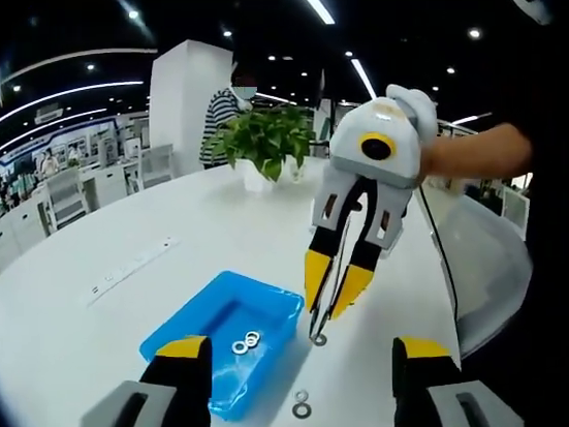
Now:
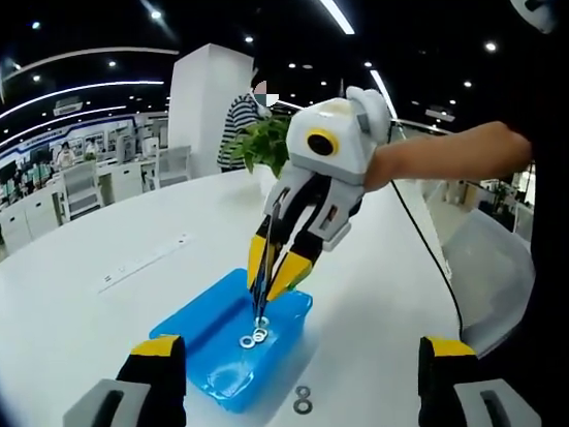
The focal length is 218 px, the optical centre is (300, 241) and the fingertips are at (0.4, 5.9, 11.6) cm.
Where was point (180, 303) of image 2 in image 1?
[170, 310]
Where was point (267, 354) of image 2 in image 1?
[262, 359]
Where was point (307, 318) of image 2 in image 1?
[299, 319]
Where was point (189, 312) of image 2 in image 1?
[180, 320]
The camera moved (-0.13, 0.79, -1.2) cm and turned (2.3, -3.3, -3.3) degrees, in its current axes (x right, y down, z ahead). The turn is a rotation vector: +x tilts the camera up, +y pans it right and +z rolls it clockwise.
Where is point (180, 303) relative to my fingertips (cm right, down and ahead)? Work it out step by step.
Match in image 1: (170, 310)
Lens distortion: too large to triangulate
Depth by eye ≈ 29.1 cm
Right of the camera ≈ -18.6 cm
Down from the camera ≈ 9.5 cm
From the fingertips = (right, down, depth) − fingertips = (-18.6, 9.5, 29.1) − (0.4, 5.9, 11.6) = (-19.0, 3.6, 17.5) cm
Between the fingers? no
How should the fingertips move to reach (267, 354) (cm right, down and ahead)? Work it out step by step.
Match in image 1: (262, 359)
Lens distortion: too large to triangulate
Depth by eye ≈ 18.5 cm
Right of the camera ≈ -3.1 cm
Down from the camera ≈ 10.6 cm
From the fingertips = (right, down, depth) − fingertips = (-3.1, 10.6, 18.5) − (0.4, 5.9, 11.6) = (-3.5, 4.7, 6.9) cm
Between the fingers? no
